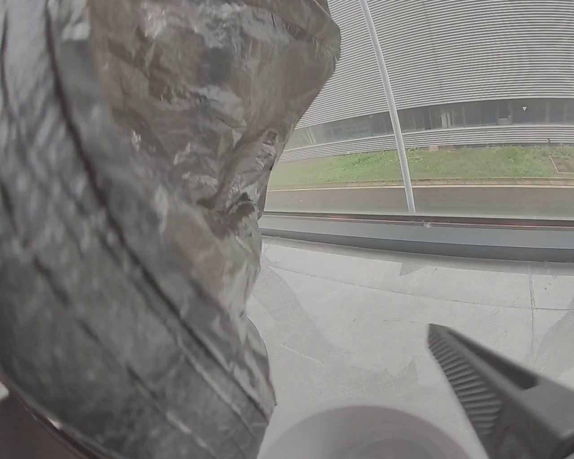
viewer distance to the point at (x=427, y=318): 418 mm
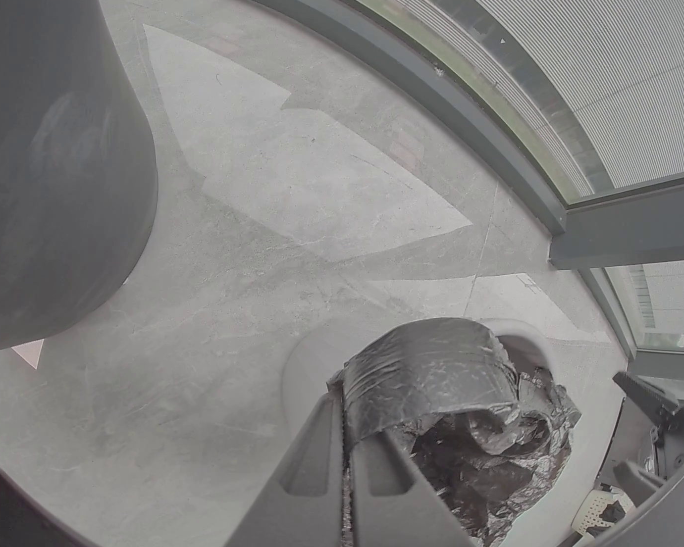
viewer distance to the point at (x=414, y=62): 348 mm
